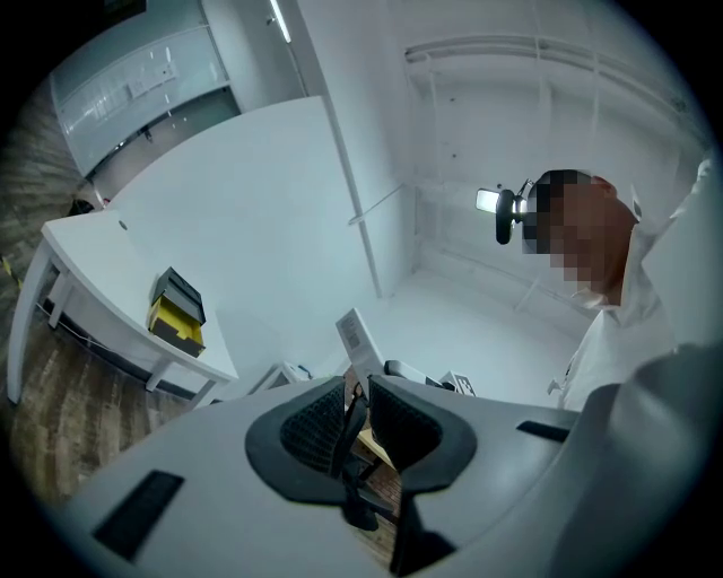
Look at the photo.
Depth check: which is nearer the camera, the surface at x=385, y=150 or the surface at x=507, y=300? -> The surface at x=385, y=150 sits closer.
Depth check: which is nearer the camera, the surface at x=313, y=251 or the surface at x=464, y=265? -> The surface at x=313, y=251 sits closer.
Depth check: which is nearer the camera, the surface at x=468, y=181 or the surface at x=315, y=200? -> The surface at x=315, y=200 sits closer.
